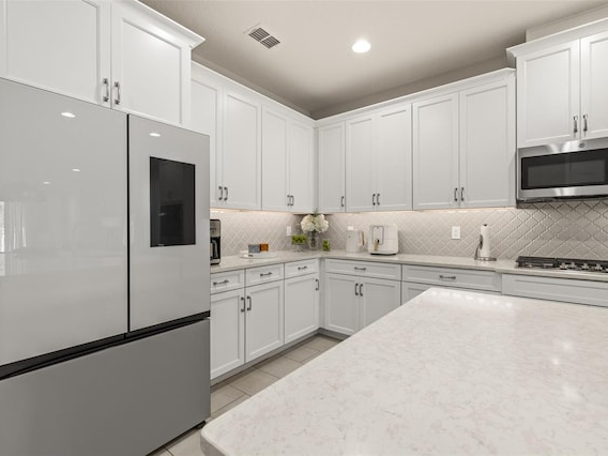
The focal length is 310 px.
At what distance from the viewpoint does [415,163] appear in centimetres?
309

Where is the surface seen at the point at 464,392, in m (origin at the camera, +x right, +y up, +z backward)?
(0.29, -0.30, -0.56)

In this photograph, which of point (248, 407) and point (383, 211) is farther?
point (383, 211)

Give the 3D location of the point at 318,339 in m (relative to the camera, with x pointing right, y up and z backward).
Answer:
(0.16, -1.21, -3.39)

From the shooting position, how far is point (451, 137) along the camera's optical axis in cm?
288

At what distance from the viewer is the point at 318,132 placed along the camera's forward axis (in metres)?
3.82

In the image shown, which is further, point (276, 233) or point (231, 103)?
point (276, 233)

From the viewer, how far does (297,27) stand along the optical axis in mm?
2469

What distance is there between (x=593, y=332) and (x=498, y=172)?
6.92ft

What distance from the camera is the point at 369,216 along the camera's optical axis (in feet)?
12.2

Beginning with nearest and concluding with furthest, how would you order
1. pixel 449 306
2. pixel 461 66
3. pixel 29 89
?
pixel 449 306 → pixel 29 89 → pixel 461 66

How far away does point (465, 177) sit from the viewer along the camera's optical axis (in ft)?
9.21

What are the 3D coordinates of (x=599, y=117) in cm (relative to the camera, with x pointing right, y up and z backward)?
(212, 79, -218)

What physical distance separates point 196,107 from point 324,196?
5.71ft

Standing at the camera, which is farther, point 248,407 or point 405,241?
point 405,241

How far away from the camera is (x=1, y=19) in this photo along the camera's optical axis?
1.40 meters

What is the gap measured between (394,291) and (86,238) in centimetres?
241

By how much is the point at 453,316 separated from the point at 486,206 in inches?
82.0

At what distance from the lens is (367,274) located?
3087 millimetres

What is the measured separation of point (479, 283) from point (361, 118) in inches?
81.4

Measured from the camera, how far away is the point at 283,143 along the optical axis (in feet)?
11.1

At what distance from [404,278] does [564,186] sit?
140 cm

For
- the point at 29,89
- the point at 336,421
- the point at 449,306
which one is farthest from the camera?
the point at 29,89
